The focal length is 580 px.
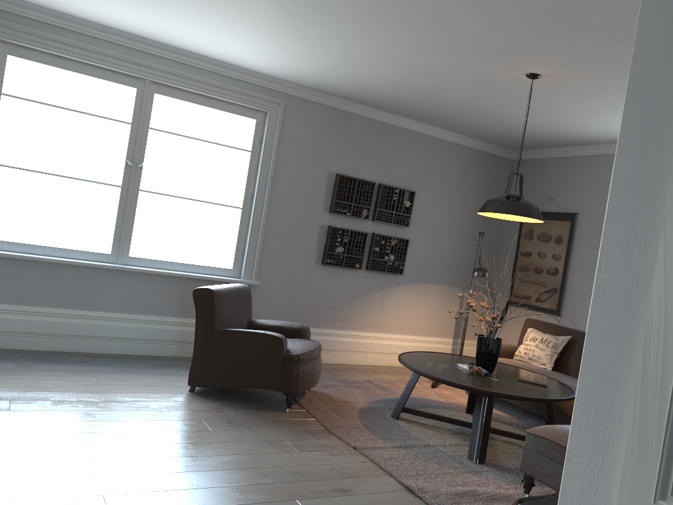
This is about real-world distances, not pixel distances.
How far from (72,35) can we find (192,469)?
3.69 meters

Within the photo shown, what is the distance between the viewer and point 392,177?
21.1 feet

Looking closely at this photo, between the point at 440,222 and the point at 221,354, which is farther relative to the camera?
the point at 440,222

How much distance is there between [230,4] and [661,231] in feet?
11.1

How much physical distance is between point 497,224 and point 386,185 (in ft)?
5.84

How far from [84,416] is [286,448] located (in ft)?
4.02

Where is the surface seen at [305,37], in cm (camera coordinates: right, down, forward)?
(-23, -156, 431)

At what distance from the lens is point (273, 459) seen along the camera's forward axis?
10.9ft

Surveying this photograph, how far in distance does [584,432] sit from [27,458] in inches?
102

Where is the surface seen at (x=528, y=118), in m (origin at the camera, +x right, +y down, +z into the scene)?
(1.84, -1.24, 5.57)

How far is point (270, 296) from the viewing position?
5841 mm

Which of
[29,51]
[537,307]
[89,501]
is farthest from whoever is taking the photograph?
[537,307]

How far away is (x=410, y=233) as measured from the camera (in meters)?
6.60

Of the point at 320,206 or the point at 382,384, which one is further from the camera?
the point at 320,206

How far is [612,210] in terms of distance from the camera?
1.38 meters

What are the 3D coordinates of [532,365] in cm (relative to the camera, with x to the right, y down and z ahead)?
(183, 109, 545)

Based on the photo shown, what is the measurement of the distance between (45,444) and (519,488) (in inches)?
104

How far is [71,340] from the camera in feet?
16.2

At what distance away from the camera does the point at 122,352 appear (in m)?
5.15

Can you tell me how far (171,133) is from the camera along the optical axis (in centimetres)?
527

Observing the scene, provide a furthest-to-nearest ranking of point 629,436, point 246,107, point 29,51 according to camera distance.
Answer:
point 246,107, point 29,51, point 629,436

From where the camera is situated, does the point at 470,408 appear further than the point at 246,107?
No

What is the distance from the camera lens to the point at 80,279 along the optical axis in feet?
16.3
